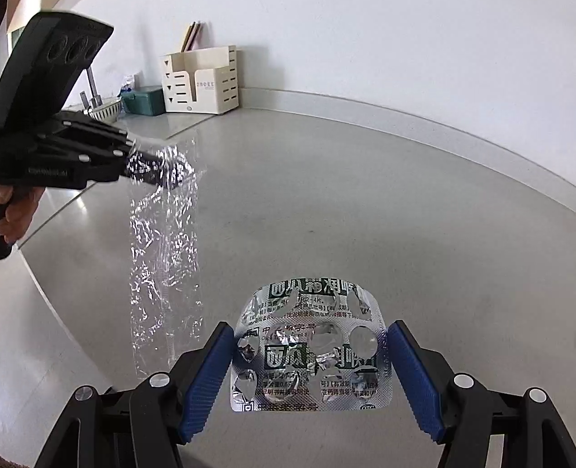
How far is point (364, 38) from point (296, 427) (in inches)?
22.09

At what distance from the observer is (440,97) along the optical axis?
1.313 ft

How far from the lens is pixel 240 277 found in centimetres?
22.9

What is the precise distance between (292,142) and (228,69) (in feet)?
0.86

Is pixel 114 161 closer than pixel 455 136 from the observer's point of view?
Yes

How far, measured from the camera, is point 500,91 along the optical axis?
12.87 inches

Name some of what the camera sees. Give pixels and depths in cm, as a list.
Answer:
- grey counter [395,197]: 32.5 cm
- bag [167,255]: 25.1 cm
- cream desk organiser [200,81]: 52.8 cm
- empty silver pill blister pack [312,346]: 10.5 cm
- green box [144,98]: 60.7 cm
- small basket [104,108]: 63.5 cm

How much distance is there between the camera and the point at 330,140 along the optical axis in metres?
0.46

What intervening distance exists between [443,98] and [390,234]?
1.064 feet

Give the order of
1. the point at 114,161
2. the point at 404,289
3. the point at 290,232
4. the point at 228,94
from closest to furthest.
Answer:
the point at 114,161
the point at 404,289
the point at 290,232
the point at 228,94

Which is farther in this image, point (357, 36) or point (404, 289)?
point (357, 36)

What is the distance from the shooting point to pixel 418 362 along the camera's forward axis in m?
0.09

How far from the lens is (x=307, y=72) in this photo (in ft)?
1.66

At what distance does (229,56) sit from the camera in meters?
0.51

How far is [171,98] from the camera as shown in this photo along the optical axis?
1.961 feet

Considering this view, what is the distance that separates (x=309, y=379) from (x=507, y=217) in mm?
367

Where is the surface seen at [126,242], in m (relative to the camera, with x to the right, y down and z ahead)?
(-0.176, 0.006, 0.267)

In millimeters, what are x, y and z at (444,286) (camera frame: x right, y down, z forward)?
(138, 45, 216)
